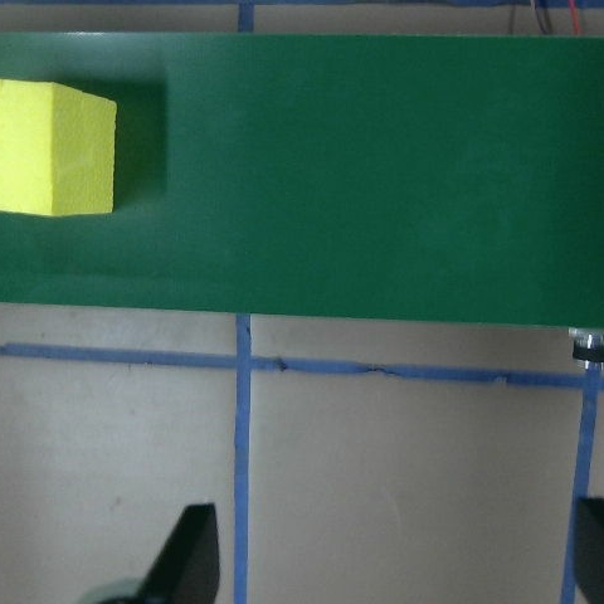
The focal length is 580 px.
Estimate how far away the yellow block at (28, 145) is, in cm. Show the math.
Real size ≈ 6.0 cm
Edge pixels: (23, 212), (33, 82)
Size in pixels = √((33 − 23)² + (212 − 82)²) = 130 px
Distance from the camera = focal length × real size / size in pixels = 580 × 6.0 / 130 = 26.8 cm
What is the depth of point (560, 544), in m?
0.414
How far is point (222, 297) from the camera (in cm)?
32.7
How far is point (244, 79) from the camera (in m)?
0.314
